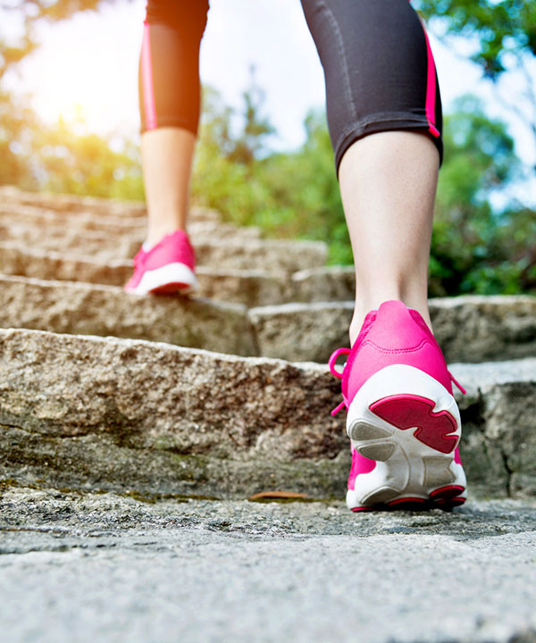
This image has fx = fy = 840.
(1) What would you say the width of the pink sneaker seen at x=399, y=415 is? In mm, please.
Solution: About 101 mm.
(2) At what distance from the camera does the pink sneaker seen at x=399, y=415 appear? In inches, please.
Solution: About 26.3 in from the camera.
